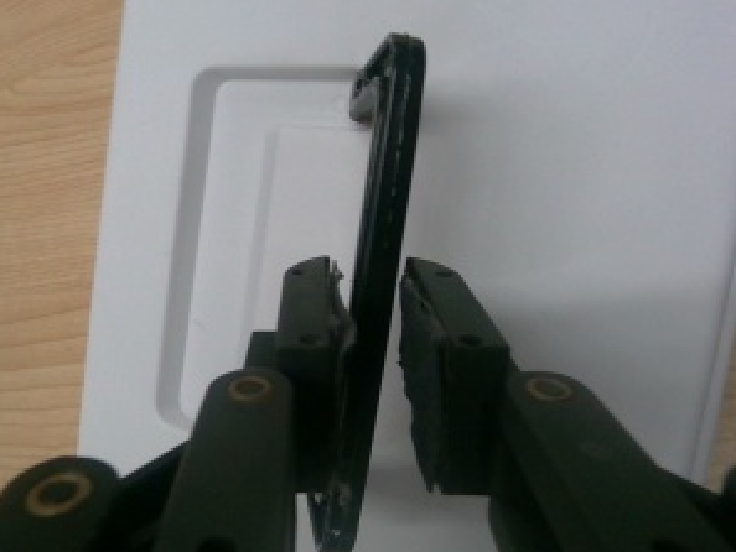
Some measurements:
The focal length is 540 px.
**How distant is the surface at [712, 33] from the surface at [169, 426] in centimetres? Return JSON.**
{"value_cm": 17.3}

**In the actual world, the surface at [635, 139] is how far from the surface at [144, 13] in centimetres? Return JSON.**
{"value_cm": 14.6}

**how far the surface at [536, 92] from the surface at [618, 377]
[centimetres] Return JSON.**
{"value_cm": 6.8}

**So how far away from us is the surface at [618, 377] in this picture in centimetres? Return JSON.**
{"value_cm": 12.6}

**Distance of the surface at [536, 92] from the lens in centimetres? Return JSON.**
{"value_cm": 12.9}

